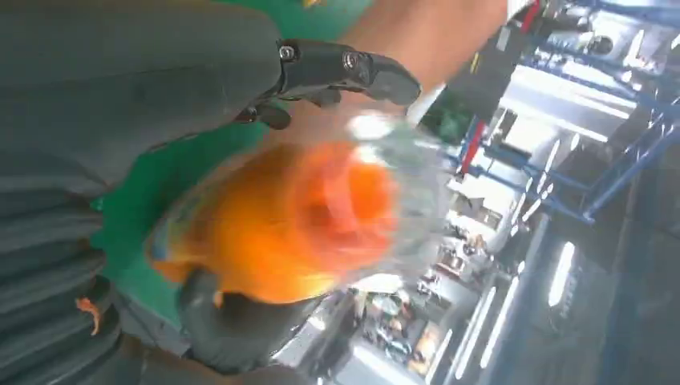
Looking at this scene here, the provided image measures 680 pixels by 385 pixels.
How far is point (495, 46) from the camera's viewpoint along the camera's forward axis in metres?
0.93

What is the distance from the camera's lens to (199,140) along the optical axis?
364mm
